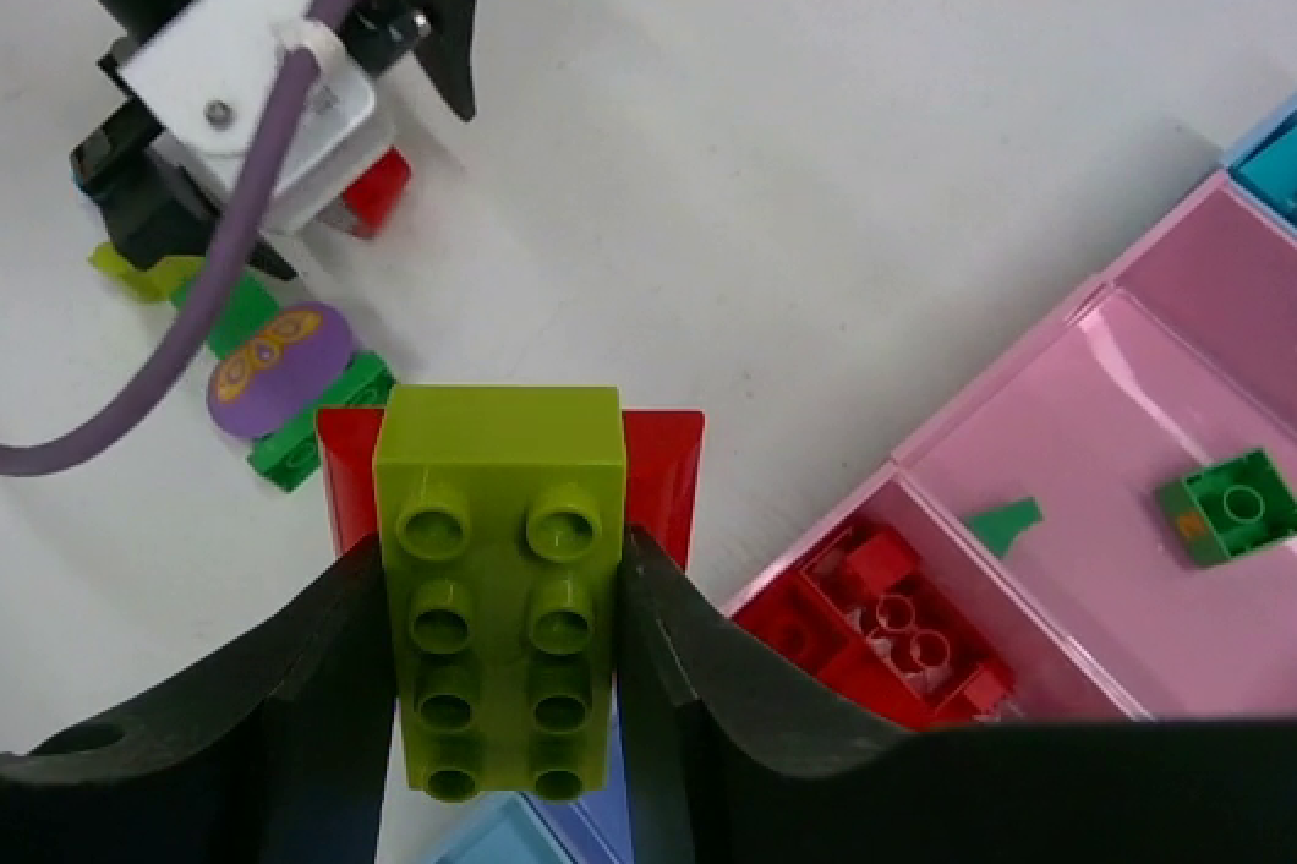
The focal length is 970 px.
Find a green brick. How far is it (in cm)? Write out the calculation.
Pixel: (1232, 505)
Edge pixels: (1215, 465), (1249, 551)
Span in the image = √((1249 − 1215)² + (551 − 465)²) = 92 px
Physical span ≈ 3.1 cm
Distance from the camera = focal length × physical span ÷ span in the image = 970 × 3.1 ÷ 92 = 32.7 cm
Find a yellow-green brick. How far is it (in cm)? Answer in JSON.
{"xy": [502, 493], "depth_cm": 12.2}
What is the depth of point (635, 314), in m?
0.397
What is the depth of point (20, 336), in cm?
42.4
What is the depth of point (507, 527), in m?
0.125
